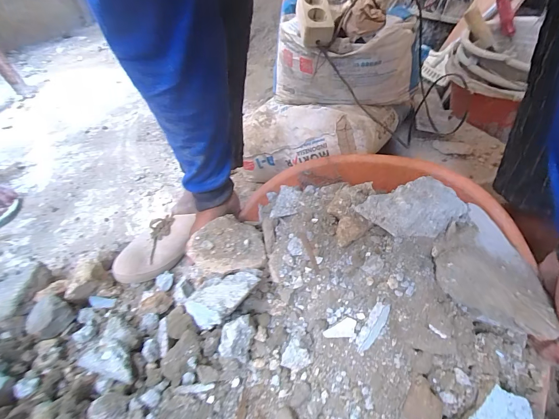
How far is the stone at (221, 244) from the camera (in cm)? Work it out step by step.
Opposite edges: (186, 246), (264, 246)
True size ~ 11.0 cm
Apparent size = 264 - 186 = 78 px
Focal length ~ 300 px
Distance from the camera = focal length * true size / apparent size = 300 * 11.0 / 78 = 42.3 cm
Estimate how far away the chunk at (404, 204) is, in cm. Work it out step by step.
Opposite edges: (354, 208), (467, 212)
True size ~ 13.3 cm
Apparent size = sqrt((467 - 354)**2 + (212 - 208)**2) = 113 px
Distance from the camera = focal length * true size / apparent size = 300 * 13.3 / 113 = 35.3 cm
